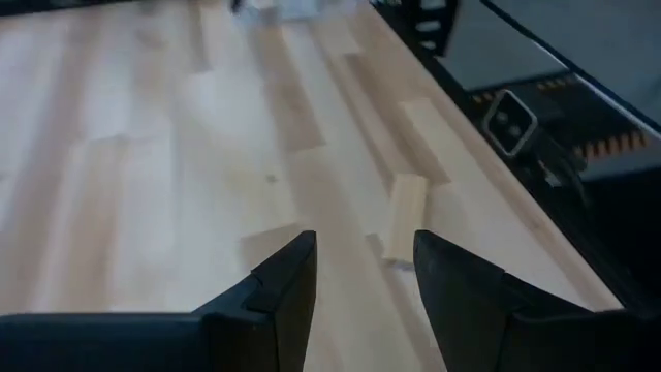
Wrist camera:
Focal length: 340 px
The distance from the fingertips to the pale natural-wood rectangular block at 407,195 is one hundred fifty-three millimetres.
